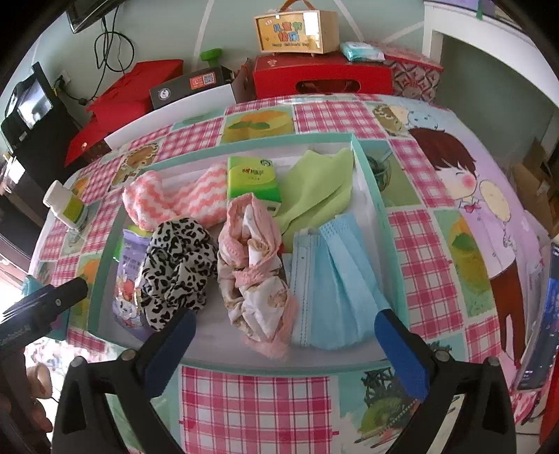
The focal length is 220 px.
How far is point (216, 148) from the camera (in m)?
0.232
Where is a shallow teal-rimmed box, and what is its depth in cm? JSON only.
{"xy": [370, 182], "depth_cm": 18.0}
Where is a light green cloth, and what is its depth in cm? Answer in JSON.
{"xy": [318, 192], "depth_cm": 19.5}
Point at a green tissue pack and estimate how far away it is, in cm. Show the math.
Position in the image: (252, 178)
Opposite edges: (227, 180), (277, 181)
Size in pixels = sqrt((277 - 227)^2 + (181 - 180)^2) = 50 px
Real size: about 4.6 cm
Distance from the camera = focal length * real size / size in pixels = 220 * 4.6 / 50 = 20.2 cm
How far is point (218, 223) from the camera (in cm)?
19.8
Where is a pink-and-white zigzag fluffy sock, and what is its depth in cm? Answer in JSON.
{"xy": [175, 199], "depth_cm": 20.9}
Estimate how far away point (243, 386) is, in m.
0.138
